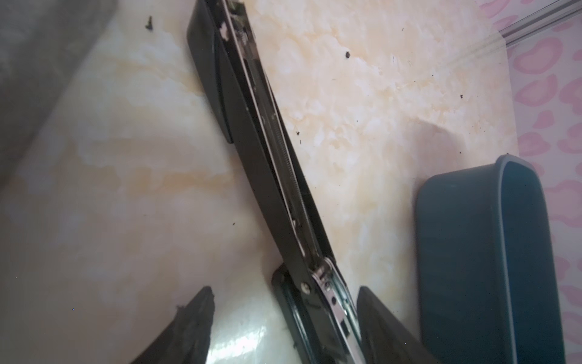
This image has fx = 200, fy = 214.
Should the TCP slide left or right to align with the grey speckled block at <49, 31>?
left

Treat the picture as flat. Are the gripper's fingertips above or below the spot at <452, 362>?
above

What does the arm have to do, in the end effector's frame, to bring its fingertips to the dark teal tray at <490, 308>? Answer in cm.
right 14.9 / down 5.4 / forward 2.9

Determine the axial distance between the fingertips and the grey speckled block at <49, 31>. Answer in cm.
1.6

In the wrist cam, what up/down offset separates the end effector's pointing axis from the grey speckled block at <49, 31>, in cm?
up 9.9

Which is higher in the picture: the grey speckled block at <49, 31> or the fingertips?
the grey speckled block at <49, 31>

